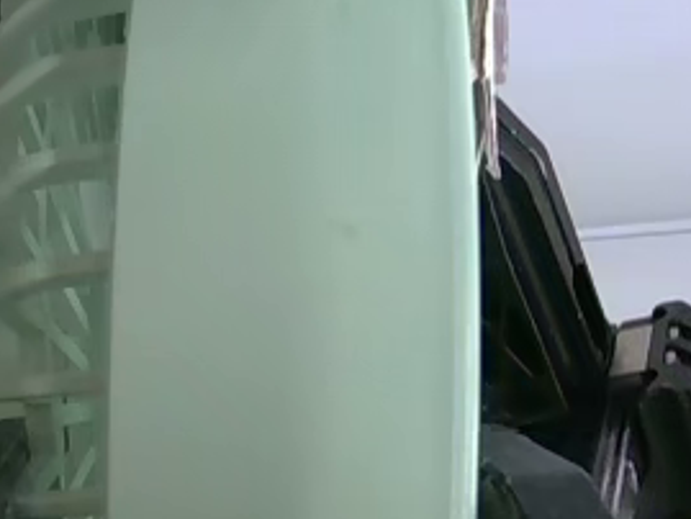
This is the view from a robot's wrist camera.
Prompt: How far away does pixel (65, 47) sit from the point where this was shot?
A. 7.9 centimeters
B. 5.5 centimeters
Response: A

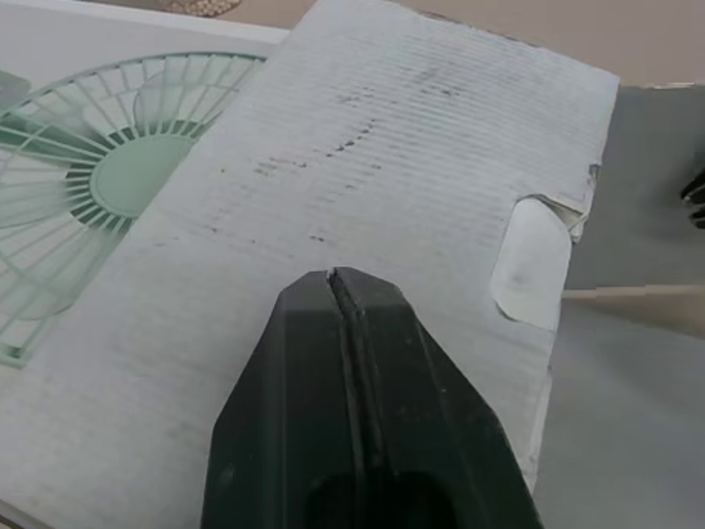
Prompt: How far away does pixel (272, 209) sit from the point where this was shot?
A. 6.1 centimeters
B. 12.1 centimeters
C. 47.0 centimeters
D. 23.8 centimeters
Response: B

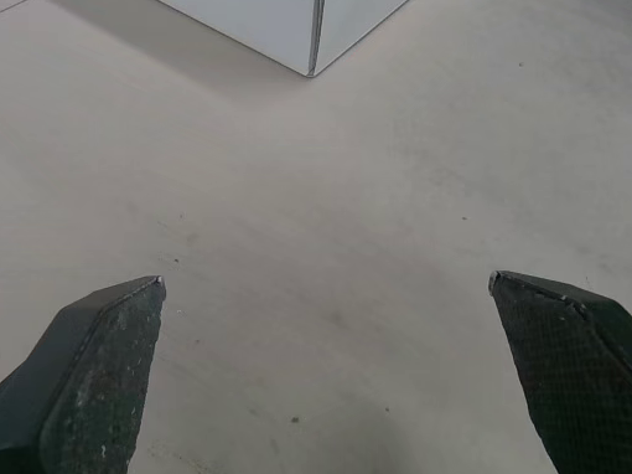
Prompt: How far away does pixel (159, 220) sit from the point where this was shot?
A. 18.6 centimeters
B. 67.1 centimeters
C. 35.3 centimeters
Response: A

